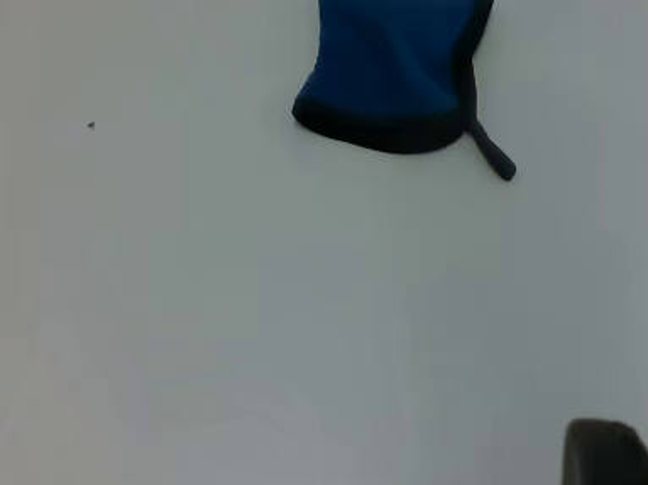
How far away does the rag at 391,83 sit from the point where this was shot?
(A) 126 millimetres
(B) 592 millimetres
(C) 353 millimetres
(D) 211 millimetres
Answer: B
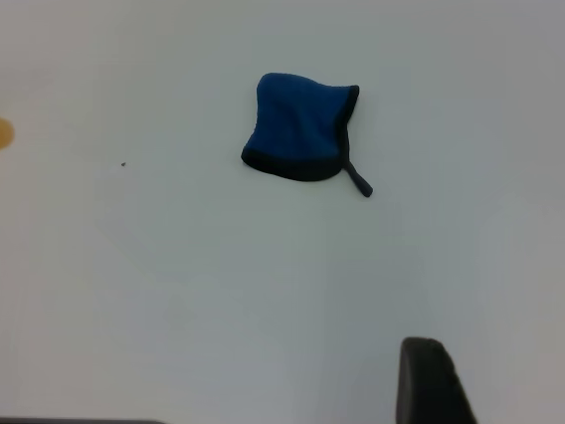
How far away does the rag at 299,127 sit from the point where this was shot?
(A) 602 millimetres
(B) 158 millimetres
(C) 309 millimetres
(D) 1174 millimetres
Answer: A
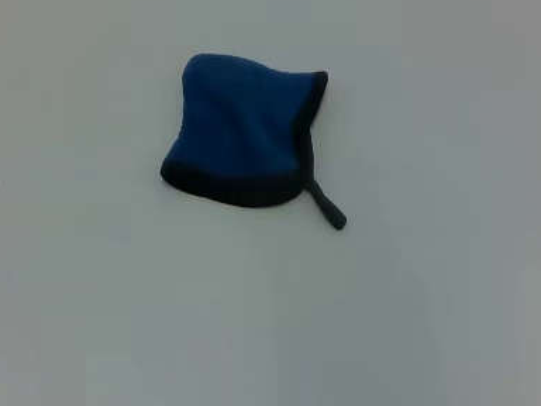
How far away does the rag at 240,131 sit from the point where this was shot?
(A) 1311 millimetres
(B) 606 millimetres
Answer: B
